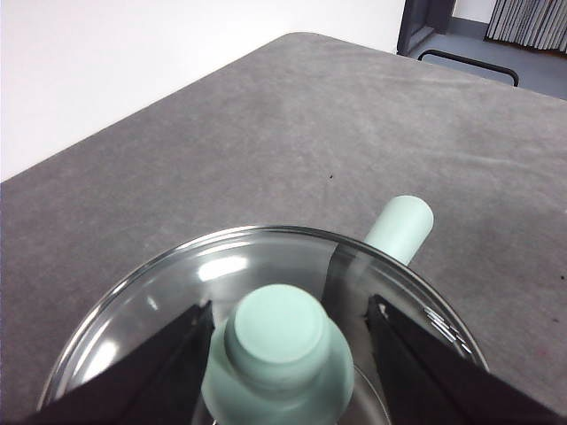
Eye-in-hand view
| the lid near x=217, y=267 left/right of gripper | Left. |
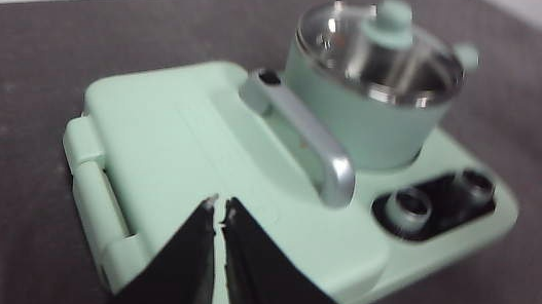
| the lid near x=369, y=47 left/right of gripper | Right. |
